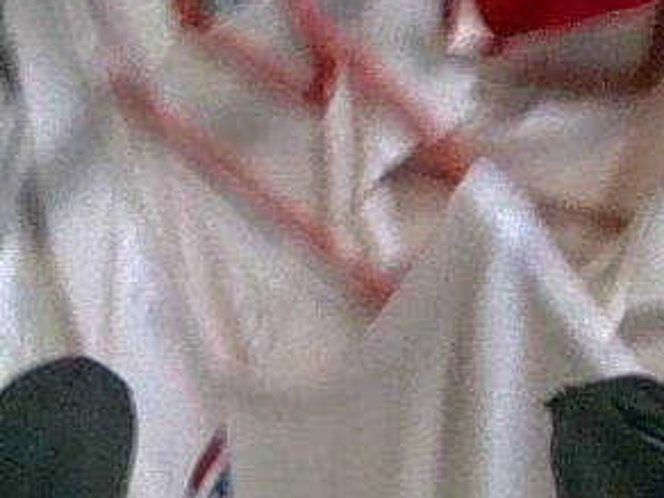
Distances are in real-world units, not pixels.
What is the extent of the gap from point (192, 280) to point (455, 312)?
0.145m

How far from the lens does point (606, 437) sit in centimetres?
9.0

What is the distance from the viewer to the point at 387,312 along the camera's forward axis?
0.748 feet

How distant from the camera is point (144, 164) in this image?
0.332m

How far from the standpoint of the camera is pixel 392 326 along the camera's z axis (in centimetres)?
22.8

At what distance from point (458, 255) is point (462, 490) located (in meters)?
0.058

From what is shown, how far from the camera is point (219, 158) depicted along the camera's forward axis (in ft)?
0.986

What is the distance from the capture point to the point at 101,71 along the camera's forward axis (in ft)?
1.080

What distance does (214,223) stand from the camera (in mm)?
318

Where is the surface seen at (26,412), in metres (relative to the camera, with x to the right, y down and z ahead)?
(-0.029, 0.016, 0.085)

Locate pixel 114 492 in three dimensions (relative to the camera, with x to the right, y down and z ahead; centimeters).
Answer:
(-2.3, 2.6, 9.5)

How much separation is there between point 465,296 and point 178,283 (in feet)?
0.509

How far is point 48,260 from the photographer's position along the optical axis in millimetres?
352

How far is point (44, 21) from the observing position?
337 mm

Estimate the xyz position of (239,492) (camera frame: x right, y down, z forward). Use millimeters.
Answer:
(-35, 93, 341)
